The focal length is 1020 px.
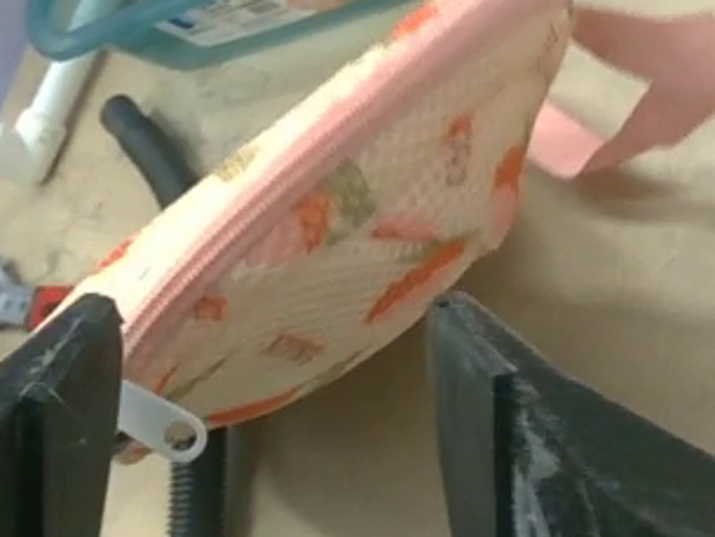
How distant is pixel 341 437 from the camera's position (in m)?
0.418

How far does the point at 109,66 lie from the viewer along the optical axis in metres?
0.672

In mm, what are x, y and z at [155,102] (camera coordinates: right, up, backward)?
(-124, 102, -612)

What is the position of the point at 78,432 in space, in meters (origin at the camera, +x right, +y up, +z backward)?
(-0.032, -0.019, -0.117)

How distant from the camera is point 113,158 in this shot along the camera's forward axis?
626mm

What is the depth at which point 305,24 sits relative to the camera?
0.503 meters

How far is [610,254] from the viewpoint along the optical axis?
1.175 ft

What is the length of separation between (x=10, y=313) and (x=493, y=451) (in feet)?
1.887

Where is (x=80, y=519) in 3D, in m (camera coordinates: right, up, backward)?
(-0.033, -0.030, -0.121)

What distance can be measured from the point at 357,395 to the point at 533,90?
24.0 cm

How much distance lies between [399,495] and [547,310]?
0.292 ft

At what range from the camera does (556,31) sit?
19.5 centimetres

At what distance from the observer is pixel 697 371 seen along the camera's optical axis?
0.324 m

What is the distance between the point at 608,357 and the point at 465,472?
231mm

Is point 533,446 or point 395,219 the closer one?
point 533,446

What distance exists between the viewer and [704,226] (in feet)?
1.106

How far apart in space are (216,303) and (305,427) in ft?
0.916

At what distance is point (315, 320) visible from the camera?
0.186 m

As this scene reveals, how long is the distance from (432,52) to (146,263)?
60 millimetres
